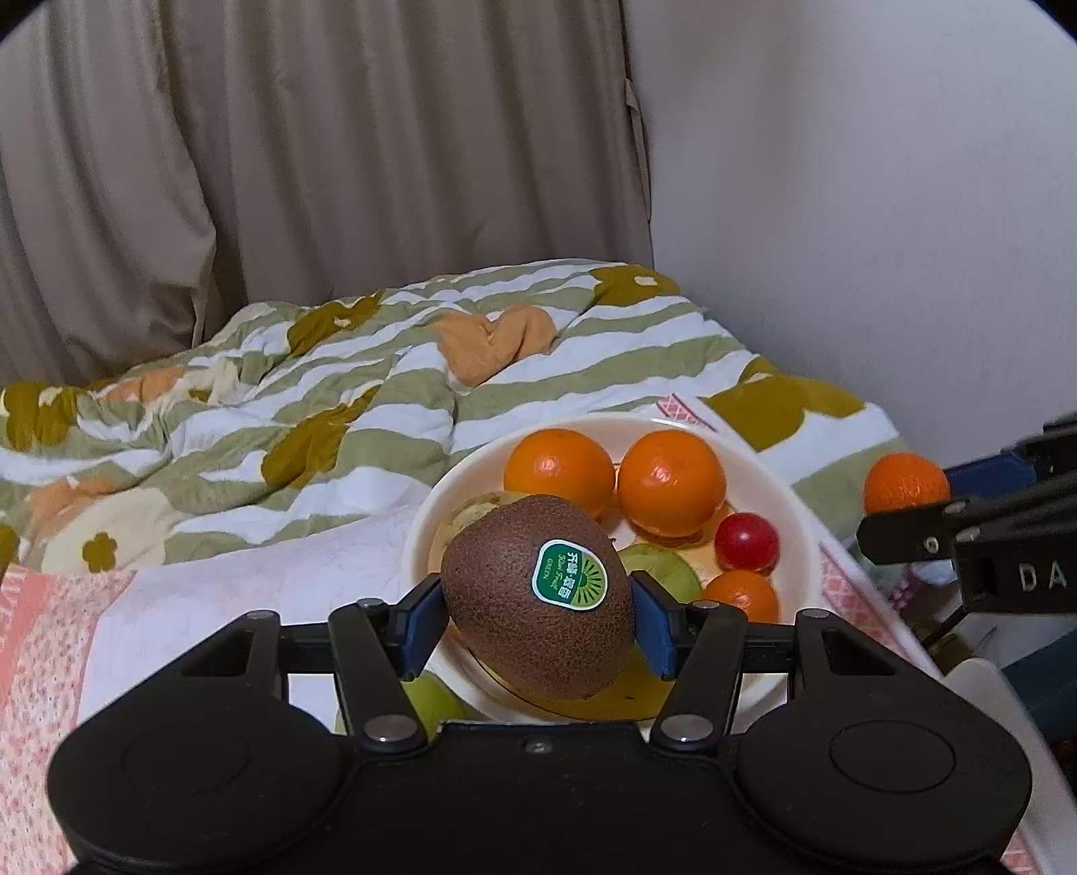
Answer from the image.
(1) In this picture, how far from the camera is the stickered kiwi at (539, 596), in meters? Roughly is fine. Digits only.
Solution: 0.12
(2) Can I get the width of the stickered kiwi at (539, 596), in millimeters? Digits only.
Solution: 48
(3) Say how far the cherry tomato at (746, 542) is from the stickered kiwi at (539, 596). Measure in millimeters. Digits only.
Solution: 143
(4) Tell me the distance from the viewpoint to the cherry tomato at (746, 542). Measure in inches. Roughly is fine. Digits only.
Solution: 9
